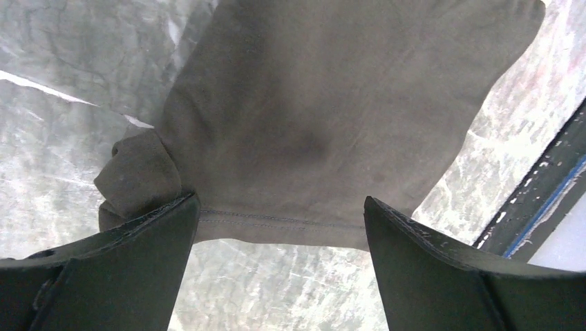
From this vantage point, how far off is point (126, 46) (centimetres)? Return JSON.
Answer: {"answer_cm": 11.6}
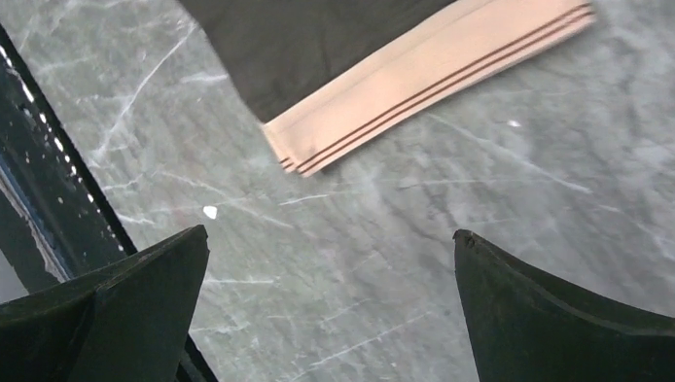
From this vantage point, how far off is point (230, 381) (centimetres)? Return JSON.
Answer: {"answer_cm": 29.7}
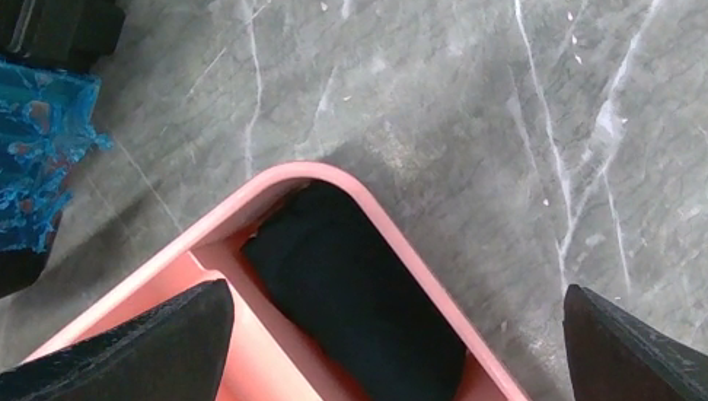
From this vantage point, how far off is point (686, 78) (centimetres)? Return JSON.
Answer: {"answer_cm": 27.7}
